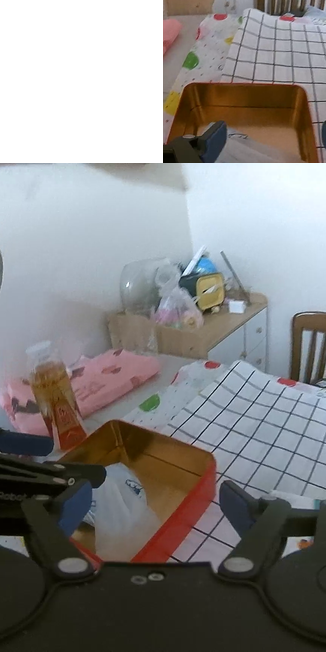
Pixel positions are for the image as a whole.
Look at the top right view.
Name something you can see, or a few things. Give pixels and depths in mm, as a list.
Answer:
- black grid [321,57]: 479 mm
- tin [243,95]: 354 mm
- polka-dot cloth [204,51]: 506 mm

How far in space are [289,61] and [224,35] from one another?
0.589 ft

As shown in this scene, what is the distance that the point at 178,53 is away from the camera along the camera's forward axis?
0.50 meters

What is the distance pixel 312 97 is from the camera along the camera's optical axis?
0.40 m

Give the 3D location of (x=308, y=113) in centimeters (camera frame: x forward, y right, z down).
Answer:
(29.6, 8.6, 4.4)

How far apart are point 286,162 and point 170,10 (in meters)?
0.57

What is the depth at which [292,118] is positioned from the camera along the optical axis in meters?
0.36

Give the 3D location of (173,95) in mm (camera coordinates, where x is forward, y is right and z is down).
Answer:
(408, -134, 26)

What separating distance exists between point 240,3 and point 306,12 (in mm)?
412

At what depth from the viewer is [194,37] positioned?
549 mm

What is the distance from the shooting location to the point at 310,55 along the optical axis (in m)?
0.49

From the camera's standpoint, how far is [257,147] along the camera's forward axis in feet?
0.87

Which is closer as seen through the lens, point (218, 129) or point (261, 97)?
point (218, 129)

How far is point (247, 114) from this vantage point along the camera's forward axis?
0.37m

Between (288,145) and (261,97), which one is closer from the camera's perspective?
(288,145)

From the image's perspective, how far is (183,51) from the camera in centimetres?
50.9

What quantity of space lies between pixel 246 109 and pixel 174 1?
437 millimetres
